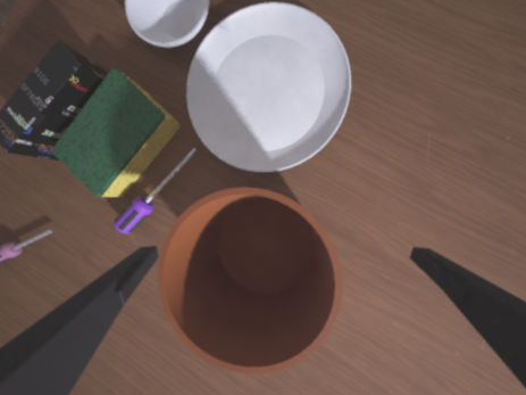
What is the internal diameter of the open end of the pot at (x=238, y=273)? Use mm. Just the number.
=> 102
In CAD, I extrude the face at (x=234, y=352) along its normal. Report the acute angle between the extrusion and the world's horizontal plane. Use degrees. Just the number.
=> 0
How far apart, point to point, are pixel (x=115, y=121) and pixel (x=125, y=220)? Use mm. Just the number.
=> 95
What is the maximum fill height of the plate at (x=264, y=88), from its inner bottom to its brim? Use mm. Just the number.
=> 10
